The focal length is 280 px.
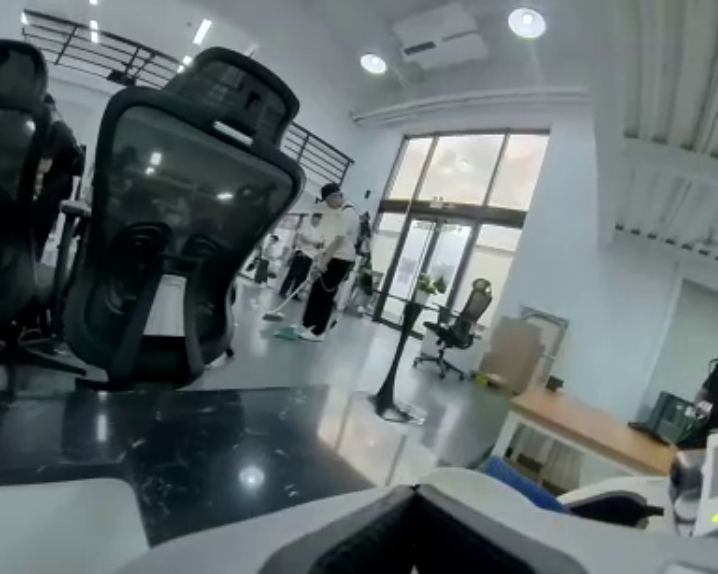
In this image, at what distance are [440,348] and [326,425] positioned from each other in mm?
3170

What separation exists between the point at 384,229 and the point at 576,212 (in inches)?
145.05

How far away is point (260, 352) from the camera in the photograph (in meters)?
2.197

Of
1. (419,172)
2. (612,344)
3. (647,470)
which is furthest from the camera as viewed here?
(419,172)

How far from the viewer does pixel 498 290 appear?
4164 millimetres

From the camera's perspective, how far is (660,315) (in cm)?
233.9

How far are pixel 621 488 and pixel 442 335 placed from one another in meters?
3.114

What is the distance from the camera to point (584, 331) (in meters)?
2.952

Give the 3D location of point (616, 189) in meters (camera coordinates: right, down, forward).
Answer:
(2.335, -1.077, 2.030)

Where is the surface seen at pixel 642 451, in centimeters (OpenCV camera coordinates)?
(122.6, 66.4, 70.4)

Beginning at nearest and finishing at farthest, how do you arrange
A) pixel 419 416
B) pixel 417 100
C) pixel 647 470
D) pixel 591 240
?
pixel 647 470, pixel 419 416, pixel 591 240, pixel 417 100

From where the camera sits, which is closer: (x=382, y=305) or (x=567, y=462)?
(x=567, y=462)

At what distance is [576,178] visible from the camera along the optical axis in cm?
338.4

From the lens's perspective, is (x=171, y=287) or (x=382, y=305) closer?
(x=171, y=287)

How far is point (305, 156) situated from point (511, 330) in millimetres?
5077

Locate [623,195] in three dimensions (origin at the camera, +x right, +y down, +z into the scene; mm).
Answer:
(2691, -1153, 2233)

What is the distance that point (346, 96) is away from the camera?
5.886m

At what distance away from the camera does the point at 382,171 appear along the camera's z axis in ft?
20.404

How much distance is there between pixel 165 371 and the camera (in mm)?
679

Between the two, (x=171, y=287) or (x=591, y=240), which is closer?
(x=171, y=287)

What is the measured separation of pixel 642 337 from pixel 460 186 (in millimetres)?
3909

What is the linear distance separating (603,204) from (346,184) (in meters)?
4.971

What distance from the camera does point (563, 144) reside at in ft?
11.810
